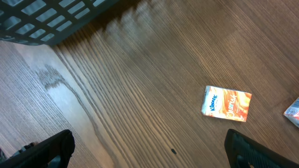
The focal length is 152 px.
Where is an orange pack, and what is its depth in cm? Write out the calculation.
Pixel: (226, 102)
Opposite edges: (203, 99), (248, 108)
Span in the image = sqrt((248 - 203)**2 + (108 - 99)**2) = 46 px
True span ~ 7.4 cm
Distance = focal length * true span / span in the image = 152 * 7.4 / 46 = 24.5 cm
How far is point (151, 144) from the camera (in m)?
0.289
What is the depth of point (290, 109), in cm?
27.2
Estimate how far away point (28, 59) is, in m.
0.299
